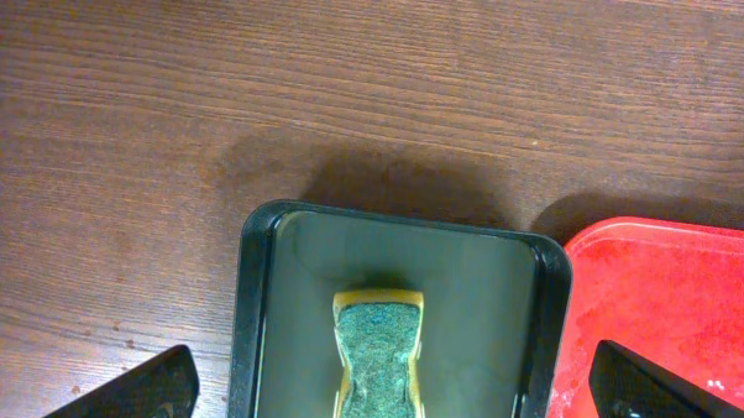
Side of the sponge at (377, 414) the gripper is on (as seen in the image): right
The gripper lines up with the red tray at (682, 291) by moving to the right.
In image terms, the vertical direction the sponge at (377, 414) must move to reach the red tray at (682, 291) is up.
